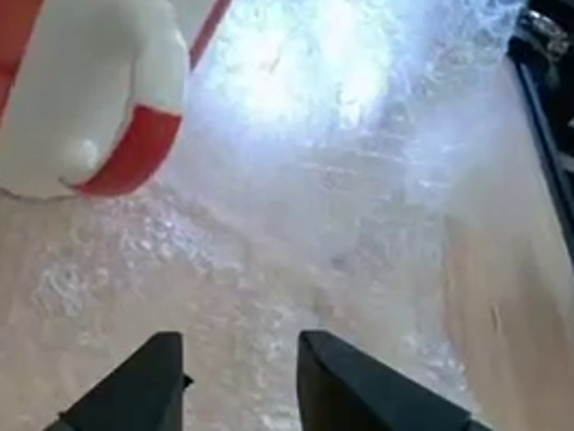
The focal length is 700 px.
The estimated depth of pixel 310,198 from the camera is 315 mm.
Looking at the white handle at 161,63 and pixel 445,286, the one further back is pixel 445,286.
Pixel 14,178 has a depth from the camera of 217 mm.
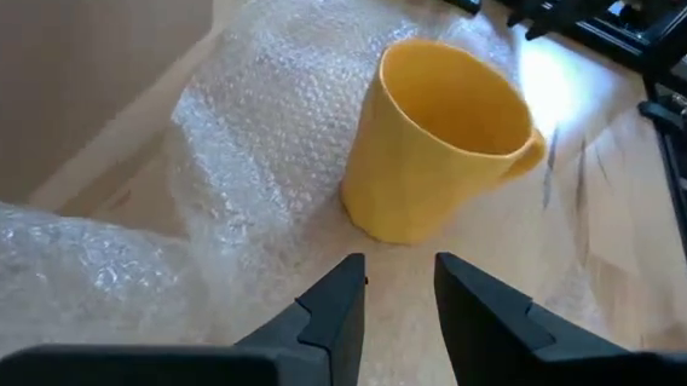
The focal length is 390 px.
The estimated depth of pixel 590,286 from the camera is 281 mm.
Looking at pixel 4,162 and pixel 257,4, the one further back is pixel 257,4.
Pixel 247,128 has a depth from the camera of 281 mm.
